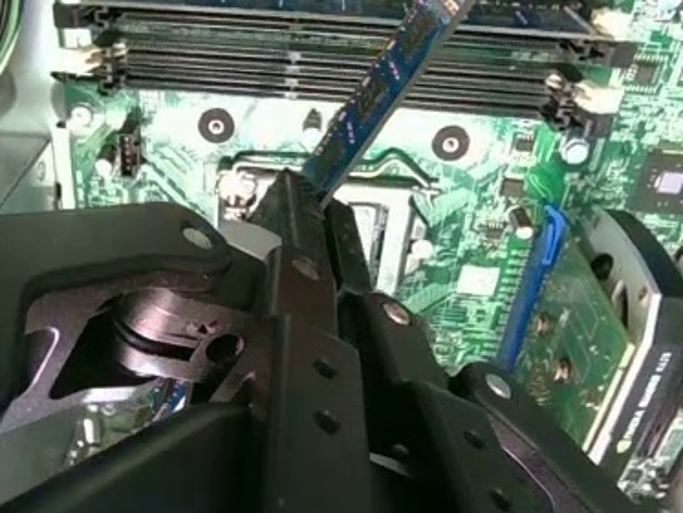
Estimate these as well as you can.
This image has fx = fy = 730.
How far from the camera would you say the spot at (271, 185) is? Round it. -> I'd estimate 16 cm.
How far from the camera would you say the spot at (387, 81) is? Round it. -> I'd estimate 16 cm.
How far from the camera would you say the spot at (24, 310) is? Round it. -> I'd estimate 8 cm.
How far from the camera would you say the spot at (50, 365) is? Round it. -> I'd estimate 10 cm.
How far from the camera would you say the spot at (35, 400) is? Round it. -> I'd estimate 10 cm.
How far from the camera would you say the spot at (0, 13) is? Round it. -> I'd estimate 21 cm.
